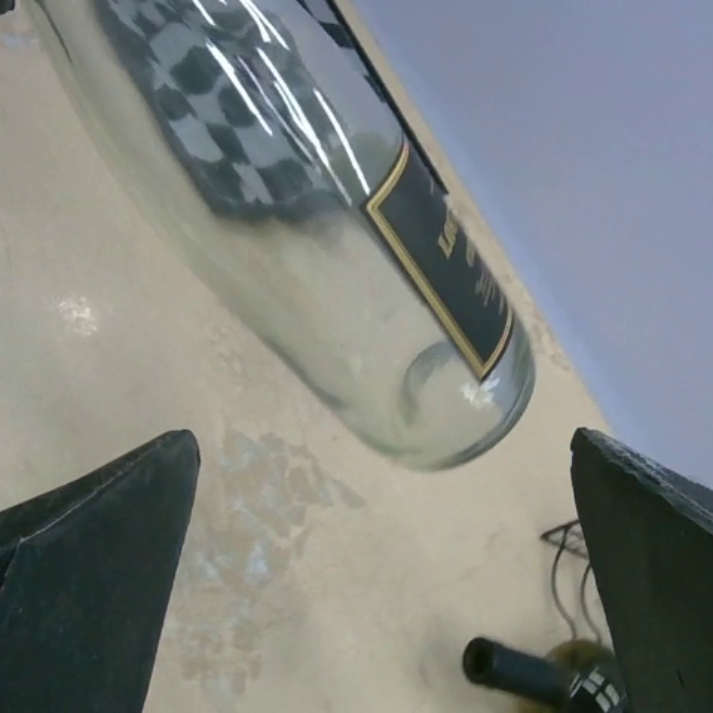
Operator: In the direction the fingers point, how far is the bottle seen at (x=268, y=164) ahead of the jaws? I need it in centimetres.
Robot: 7.9 cm
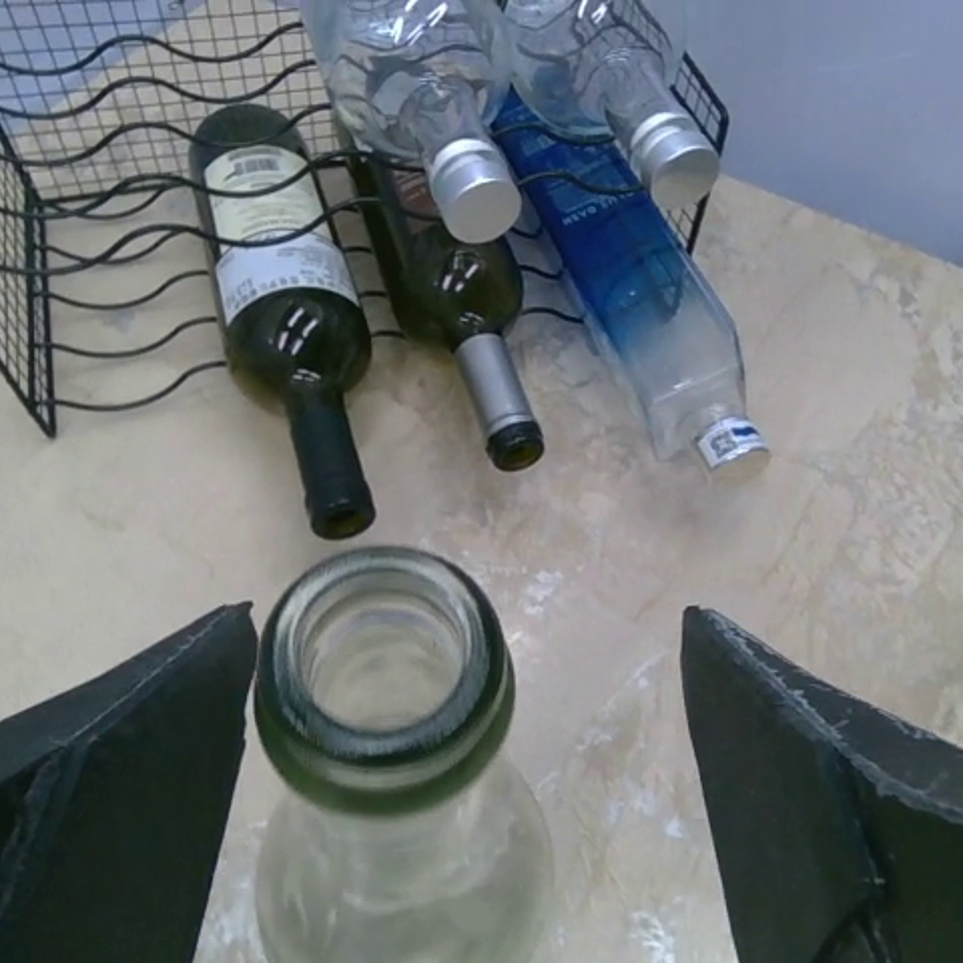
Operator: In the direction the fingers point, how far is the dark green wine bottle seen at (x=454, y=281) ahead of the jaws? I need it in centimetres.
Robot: 30.0 cm
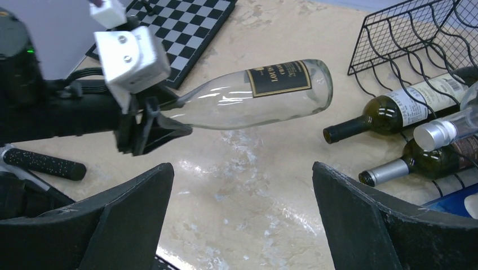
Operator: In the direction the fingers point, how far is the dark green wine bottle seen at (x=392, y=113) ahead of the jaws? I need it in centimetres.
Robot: 22.3 cm
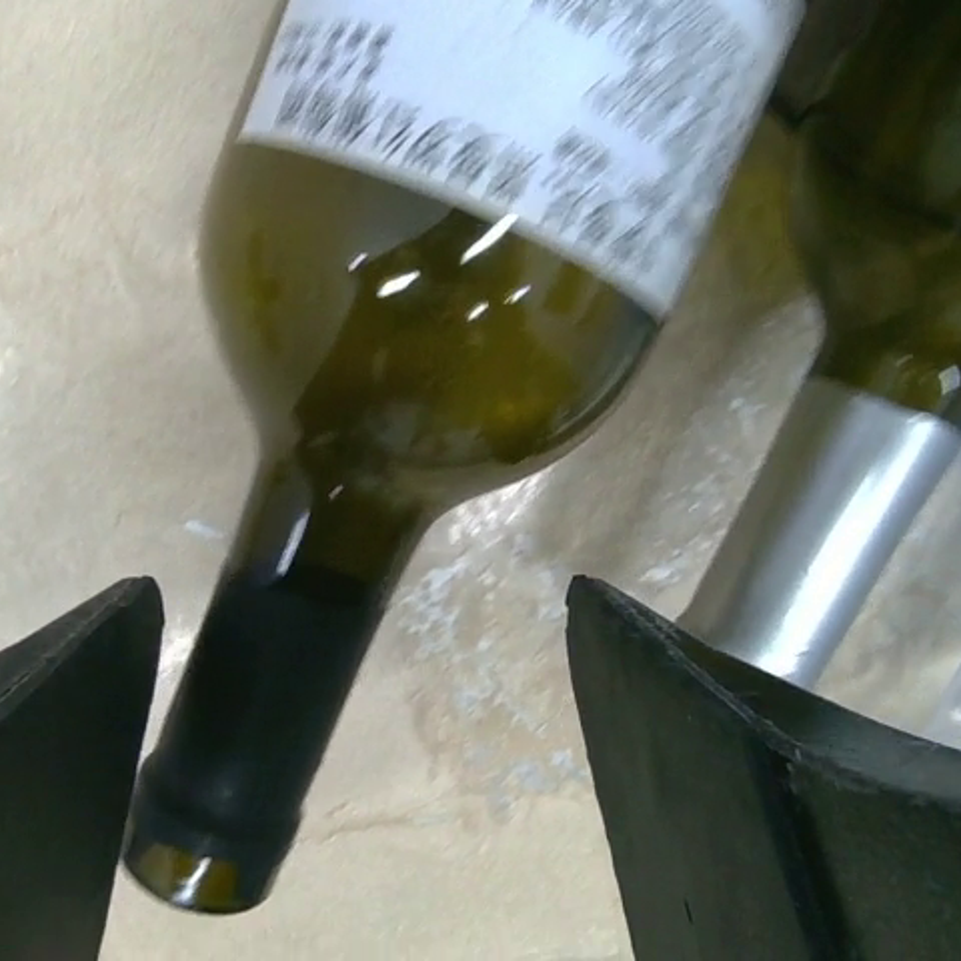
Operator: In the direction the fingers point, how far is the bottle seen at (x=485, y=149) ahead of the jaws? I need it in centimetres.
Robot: 1.9 cm
